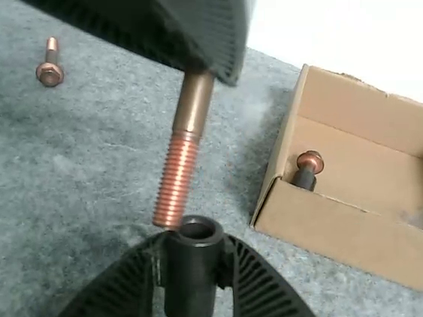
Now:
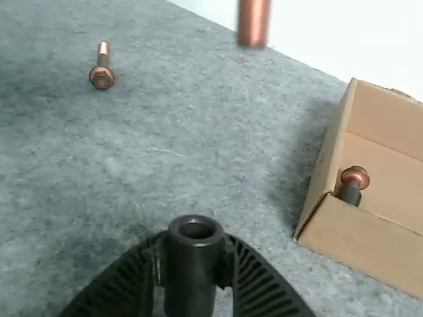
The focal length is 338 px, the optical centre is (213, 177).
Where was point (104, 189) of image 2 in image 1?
[53, 188]
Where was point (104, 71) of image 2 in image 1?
[52, 67]
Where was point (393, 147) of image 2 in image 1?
[347, 131]
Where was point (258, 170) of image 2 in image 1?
[215, 160]
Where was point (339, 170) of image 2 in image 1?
[295, 155]
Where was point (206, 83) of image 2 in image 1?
[161, 75]
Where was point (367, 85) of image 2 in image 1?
[318, 70]
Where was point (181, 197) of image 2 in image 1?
[136, 191]
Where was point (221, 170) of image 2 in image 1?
hidden
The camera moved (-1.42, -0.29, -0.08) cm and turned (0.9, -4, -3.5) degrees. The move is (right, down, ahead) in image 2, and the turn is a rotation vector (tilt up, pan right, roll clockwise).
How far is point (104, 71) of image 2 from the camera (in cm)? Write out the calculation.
In image 1: (52, 67)
Lens distortion: small
Without the rotation = (52, 67) rotated by (-0.9, 4, 3.5) degrees = (87, 67)
Shift in x = 87 - 104 = -17 px
Pixels from centre = 87 - 213 = -126 px
Depth = (focal length × move right - pixels from centre × move ahead) / shift = (338 × (-1.42) - (-126) × (-0.08)) / (-17) = (-479.96 - 10.08) / (-17) = -490.04 / (-17) = 28.8 cm
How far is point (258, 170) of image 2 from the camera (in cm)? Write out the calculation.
In image 1: (215, 160)
Lens distortion: small
Without the rotation = (215, 160) rotated by (-0.9, 4, 3.5) degrees = (239, 166)
Shift in x = 239 - 258 = -19 px
Pixels from centre = 239 - 213 = 26 px
Depth = (focal length × move right - pixels from centre × move ahead) / shift = (338 × (-1.42) - 26 × (-0.08)) / (-19) = (-479.96 - (-2.08)) / (-19) = -477.88 / (-19) = 25.2 cm
